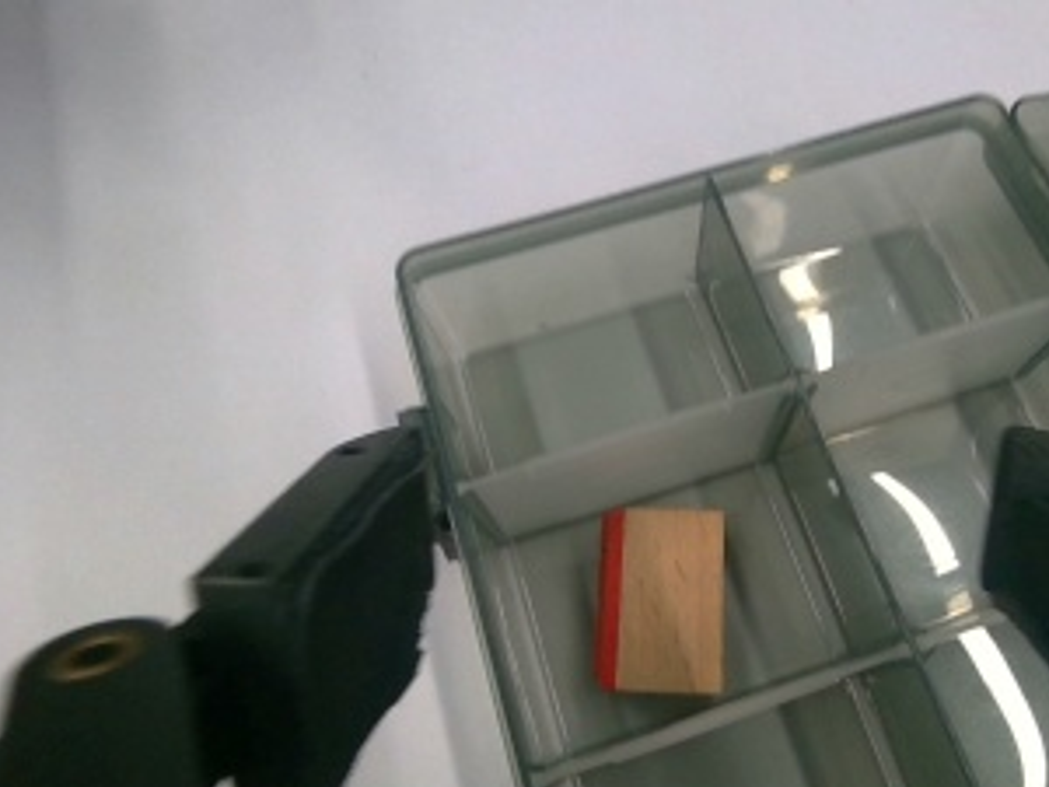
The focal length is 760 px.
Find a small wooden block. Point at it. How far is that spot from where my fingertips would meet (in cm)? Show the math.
Where the fingertips would meet: at (702, 463), depth ≈ 11.2 cm
Small wooden block: at (662, 599), depth ≈ 14.7 cm
Ahead = object depth − fingertip depth = 14.7 − 11.2 = 3.5 cm
Right of the fingertips ≈ -0.5 cm
Down from the fingertips ≈ 2.8 cm
Distance = √(ahead² + right² + down²) = √(3.5² + (-0.5)² + 2.8²) = 4.5 cm
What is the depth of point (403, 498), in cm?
7.9
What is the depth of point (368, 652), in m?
0.07
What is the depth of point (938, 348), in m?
0.14
